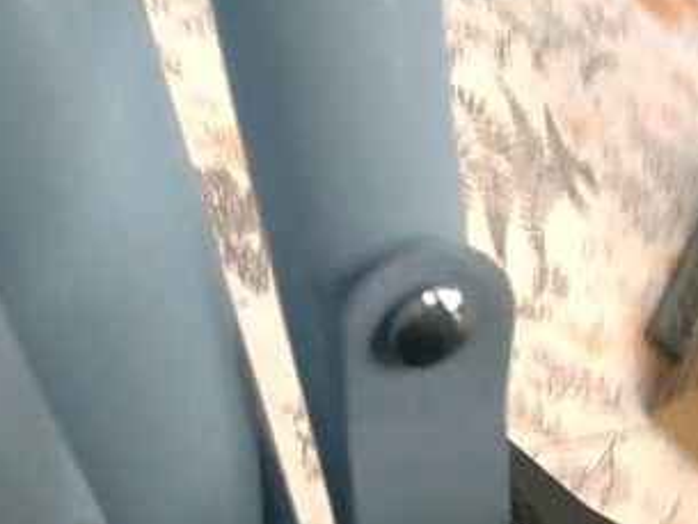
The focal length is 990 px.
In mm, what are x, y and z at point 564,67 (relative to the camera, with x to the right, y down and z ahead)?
(104, -94, 483)

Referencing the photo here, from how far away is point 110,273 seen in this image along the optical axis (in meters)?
0.07

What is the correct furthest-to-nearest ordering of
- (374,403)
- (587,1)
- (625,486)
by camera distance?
(587,1), (625,486), (374,403)

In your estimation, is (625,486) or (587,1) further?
(587,1)

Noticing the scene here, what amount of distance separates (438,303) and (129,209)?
0.075ft

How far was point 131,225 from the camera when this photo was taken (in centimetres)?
7.0

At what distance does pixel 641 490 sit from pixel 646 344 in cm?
6.9

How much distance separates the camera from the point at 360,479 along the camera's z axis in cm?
7.2

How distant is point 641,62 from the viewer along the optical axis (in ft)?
1.72

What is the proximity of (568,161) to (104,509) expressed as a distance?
1.277 feet

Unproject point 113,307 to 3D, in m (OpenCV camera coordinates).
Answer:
(-0.017, 0.003, 0.070)

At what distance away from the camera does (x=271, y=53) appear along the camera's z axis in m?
0.06

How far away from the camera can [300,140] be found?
6.4 cm

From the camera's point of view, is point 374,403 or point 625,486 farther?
point 625,486

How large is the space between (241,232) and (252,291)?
0.075 ft

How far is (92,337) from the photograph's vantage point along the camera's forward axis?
0.230ft

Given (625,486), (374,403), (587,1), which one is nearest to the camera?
(374,403)

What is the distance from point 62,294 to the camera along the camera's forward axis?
0.224 feet

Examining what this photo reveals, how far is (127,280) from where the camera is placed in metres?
0.07

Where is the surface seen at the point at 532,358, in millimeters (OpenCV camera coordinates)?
(66, 35, 357)
